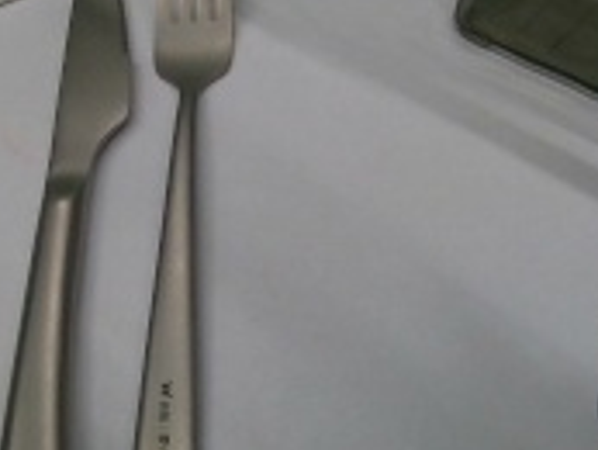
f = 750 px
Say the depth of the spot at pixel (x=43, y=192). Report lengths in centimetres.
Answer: 18.7 centimeters
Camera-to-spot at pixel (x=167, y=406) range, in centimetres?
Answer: 15.1 centimeters
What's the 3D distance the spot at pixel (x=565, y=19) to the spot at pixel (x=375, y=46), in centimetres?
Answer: 4.9 centimeters
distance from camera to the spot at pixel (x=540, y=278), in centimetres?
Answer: 17.5 centimeters
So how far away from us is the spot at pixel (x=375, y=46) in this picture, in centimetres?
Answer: 22.2 centimeters
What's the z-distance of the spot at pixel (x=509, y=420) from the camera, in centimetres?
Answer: 15.4 centimeters
